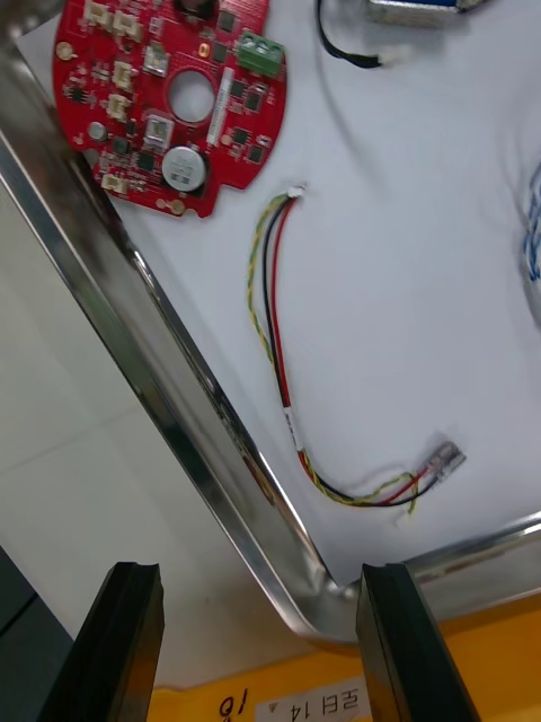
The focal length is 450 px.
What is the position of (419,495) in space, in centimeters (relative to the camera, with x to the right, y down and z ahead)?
(7.9, 6.7, 22.1)

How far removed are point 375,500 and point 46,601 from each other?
21.8 cm

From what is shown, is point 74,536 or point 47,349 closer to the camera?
point 47,349

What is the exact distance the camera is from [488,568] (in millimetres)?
213

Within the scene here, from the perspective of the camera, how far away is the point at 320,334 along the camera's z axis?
0.665 ft

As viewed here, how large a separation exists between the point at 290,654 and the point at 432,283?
0.764 feet

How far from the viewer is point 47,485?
251 mm

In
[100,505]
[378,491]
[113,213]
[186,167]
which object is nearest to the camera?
[186,167]

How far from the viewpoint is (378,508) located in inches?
8.89

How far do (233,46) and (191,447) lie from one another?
0.528ft

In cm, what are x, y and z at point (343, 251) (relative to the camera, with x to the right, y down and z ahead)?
(3.5, -4.7, 19.1)

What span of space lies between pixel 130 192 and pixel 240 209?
0.047m

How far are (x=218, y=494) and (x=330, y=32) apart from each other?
19.4 cm

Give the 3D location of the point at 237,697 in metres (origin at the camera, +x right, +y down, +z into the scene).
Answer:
(-0.014, 0.200, 0.262)

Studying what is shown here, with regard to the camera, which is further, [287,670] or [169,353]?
[287,670]

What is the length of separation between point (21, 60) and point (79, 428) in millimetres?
168

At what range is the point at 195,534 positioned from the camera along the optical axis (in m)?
0.249

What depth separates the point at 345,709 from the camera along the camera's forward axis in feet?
0.724

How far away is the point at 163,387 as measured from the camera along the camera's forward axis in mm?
191

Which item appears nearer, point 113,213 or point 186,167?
point 186,167

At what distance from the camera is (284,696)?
9.68 inches

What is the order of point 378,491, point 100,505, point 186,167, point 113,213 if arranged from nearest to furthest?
1. point 186,167
2. point 113,213
3. point 378,491
4. point 100,505

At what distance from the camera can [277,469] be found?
0.226 meters
